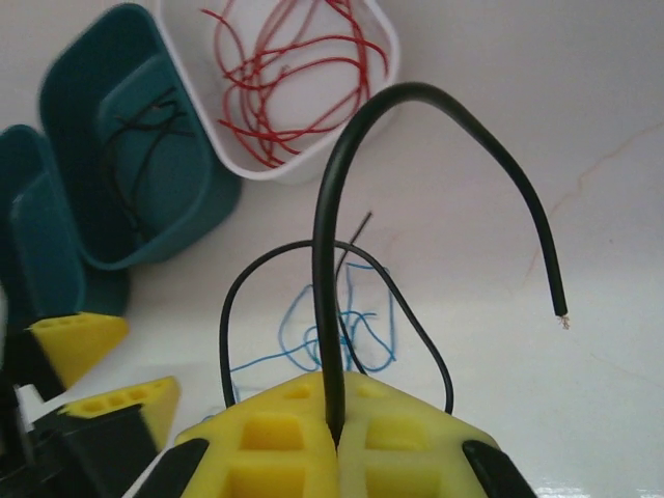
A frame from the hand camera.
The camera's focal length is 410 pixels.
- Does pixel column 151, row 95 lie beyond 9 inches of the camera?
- Yes
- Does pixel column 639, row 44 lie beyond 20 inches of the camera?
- No
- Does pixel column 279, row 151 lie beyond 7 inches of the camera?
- Yes
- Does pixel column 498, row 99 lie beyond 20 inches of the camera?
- No
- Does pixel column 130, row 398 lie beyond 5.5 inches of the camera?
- Yes
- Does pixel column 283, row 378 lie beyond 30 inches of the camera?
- No
